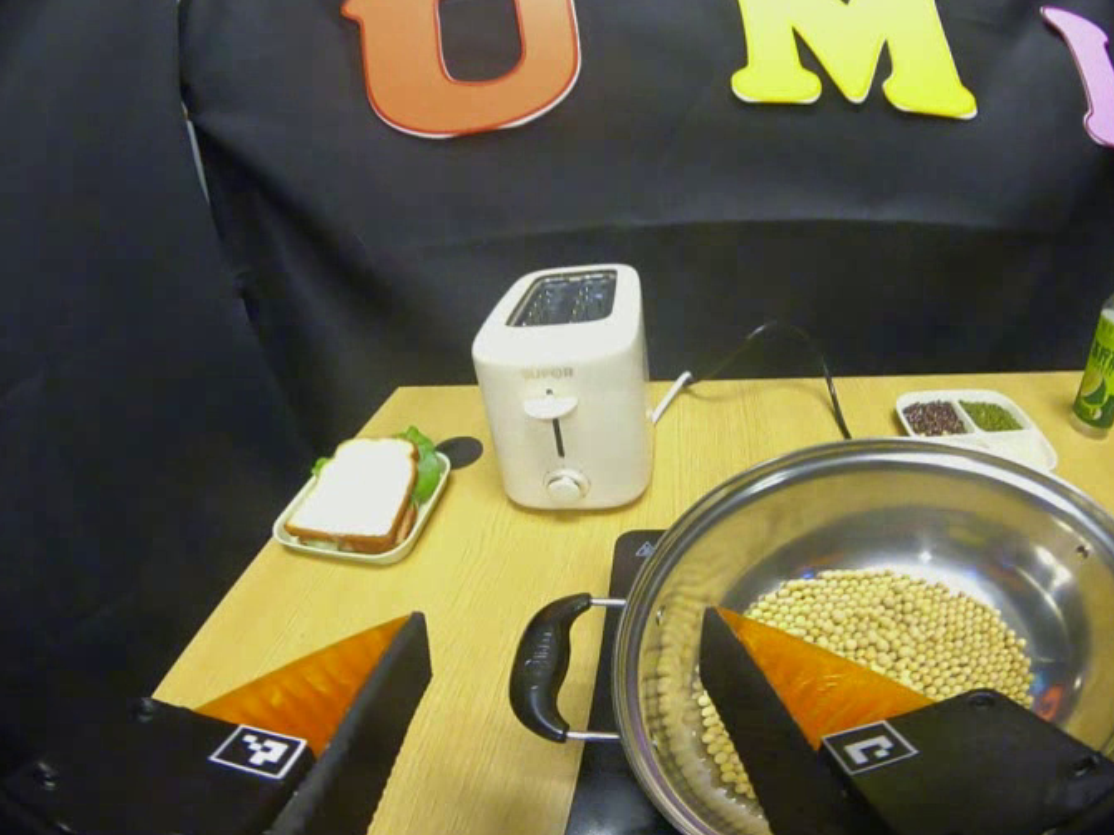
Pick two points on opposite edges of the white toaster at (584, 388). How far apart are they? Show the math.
Real size ≈ 11.7 cm
Edges: (482, 397), (647, 383)
Apparent size = √((647 − 482)² + (397 − 383)²) = 166 px
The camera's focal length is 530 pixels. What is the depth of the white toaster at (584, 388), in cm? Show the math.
Distance from the camera = focal length × real size ÷ apparent size = 530 × 11.7 ÷ 166 = 37.4 cm
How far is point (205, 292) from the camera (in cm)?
57.4
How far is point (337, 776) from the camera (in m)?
0.064
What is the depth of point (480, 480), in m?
0.464
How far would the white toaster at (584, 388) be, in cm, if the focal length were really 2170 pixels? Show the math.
Distance from the camera = focal length × real size ÷ apparent size = 2170 × 11.7 ÷ 166 = 152.9 cm
